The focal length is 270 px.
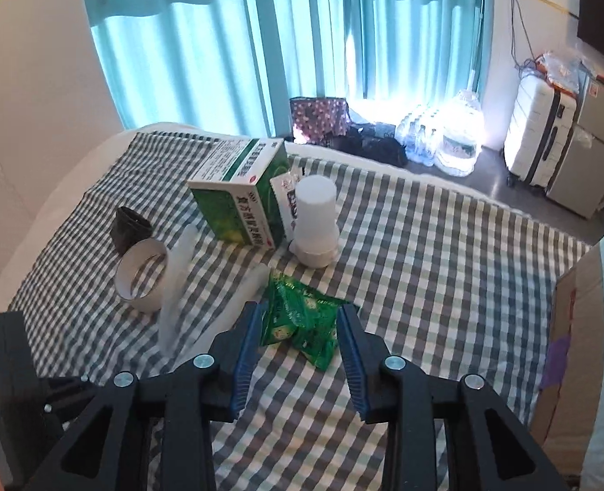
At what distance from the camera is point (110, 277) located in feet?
0.932

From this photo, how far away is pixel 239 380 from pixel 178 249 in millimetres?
258

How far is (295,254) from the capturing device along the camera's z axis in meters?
0.258

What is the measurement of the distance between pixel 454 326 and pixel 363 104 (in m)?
1.857

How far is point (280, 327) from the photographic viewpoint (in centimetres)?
20.8

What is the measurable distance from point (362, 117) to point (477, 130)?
2.402 feet

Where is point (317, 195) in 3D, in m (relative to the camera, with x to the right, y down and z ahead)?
(0.011, -0.036, 0.196)

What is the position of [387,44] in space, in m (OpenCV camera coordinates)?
(0.566, -1.313, 1.362)

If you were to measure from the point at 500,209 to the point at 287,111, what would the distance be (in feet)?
4.034

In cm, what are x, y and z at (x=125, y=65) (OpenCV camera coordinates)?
(-51.1, -52.0, 53.1)

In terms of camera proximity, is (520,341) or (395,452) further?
(520,341)

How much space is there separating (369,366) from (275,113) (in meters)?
1.327

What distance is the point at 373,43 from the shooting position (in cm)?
139.0

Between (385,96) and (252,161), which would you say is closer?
(252,161)

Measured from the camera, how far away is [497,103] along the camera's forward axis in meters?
1.169

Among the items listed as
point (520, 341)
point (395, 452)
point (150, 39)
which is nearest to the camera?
point (395, 452)

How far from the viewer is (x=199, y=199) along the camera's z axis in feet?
0.800

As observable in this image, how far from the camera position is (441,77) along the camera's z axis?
132.8 cm

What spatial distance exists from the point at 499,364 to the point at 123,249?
1.381 ft

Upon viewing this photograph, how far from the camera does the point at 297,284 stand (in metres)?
0.234

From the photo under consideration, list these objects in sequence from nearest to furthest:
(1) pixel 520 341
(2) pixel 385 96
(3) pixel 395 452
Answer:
(3) pixel 395 452
(1) pixel 520 341
(2) pixel 385 96

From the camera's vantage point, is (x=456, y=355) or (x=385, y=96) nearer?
(x=456, y=355)

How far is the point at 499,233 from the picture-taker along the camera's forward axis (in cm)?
24.7
